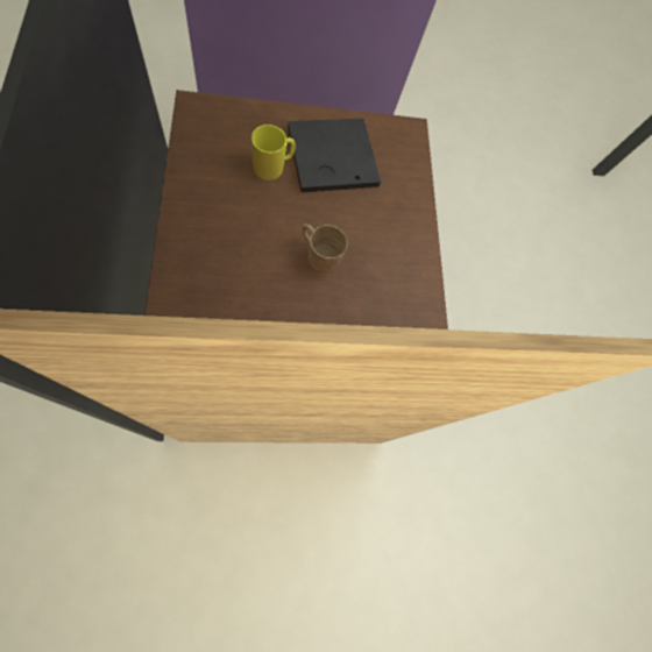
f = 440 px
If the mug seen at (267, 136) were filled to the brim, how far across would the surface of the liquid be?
~8.0 cm

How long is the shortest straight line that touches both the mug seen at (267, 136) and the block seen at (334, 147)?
~1.3 cm

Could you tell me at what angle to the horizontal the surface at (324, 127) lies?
~0 degrees

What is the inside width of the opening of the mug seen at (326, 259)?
~8.6 cm

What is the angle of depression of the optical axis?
~69 degrees

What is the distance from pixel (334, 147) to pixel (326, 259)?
~38.2 cm

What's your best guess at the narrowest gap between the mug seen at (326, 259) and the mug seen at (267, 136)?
~18.2 cm

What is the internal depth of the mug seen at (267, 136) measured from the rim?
~10.3 cm

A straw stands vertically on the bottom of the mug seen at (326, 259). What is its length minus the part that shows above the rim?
~8.1 cm

